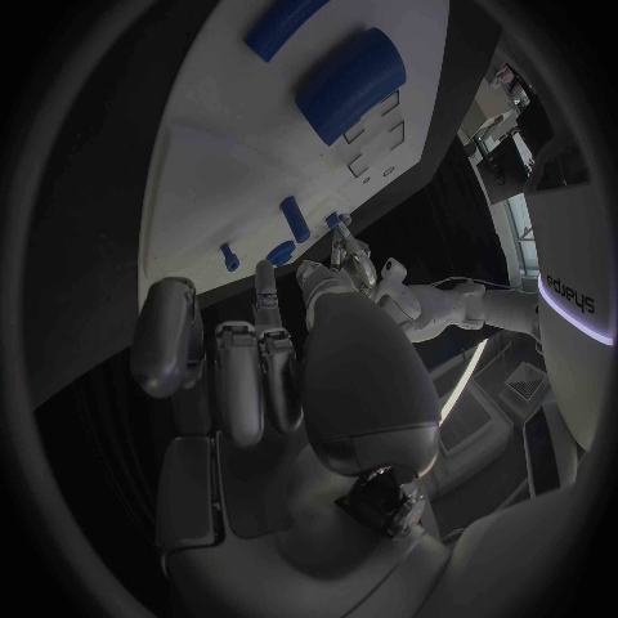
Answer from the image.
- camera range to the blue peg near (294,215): 15.4 cm.
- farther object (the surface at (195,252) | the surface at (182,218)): The surface at (195,252).
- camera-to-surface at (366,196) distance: 30.7 cm.
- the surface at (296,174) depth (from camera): 13.8 cm.
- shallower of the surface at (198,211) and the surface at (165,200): The surface at (165,200).
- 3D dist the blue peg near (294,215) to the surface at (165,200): 11.0 cm.
